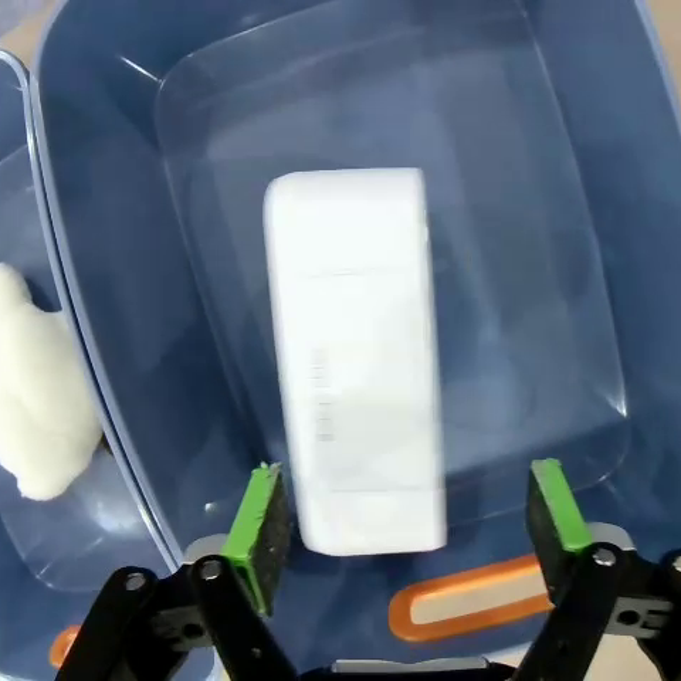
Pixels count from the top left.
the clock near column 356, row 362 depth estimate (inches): 6
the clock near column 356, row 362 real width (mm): 52
